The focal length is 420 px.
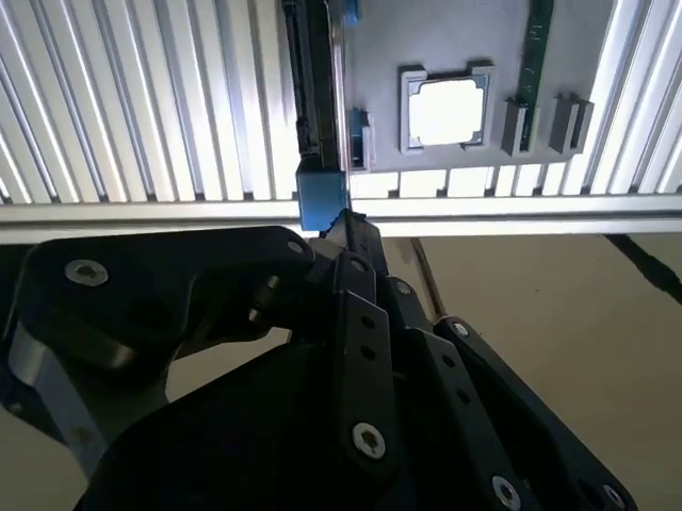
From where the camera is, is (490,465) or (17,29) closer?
(490,465)

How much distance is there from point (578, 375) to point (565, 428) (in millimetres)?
1725

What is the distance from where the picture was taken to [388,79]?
29.0 cm

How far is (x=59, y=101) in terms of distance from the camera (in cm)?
31.0

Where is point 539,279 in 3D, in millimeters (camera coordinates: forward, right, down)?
(1332, 637, 84)

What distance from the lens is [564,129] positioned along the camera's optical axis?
0.954 feet

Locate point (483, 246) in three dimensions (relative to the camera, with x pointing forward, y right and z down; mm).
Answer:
(1282, 439, -20)

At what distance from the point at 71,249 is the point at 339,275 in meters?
0.061

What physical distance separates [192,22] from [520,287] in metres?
1.296

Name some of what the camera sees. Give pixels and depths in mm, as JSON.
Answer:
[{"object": "disk", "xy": [321, 128], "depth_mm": 165}]

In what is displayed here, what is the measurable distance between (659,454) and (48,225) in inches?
93.69

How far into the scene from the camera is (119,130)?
32.2 centimetres

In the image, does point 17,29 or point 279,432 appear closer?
point 279,432

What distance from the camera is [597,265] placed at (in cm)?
129.9

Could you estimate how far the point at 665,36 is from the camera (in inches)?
11.00

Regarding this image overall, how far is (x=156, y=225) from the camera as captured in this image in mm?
372

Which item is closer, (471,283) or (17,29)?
(17,29)

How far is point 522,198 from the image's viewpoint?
34.6 centimetres
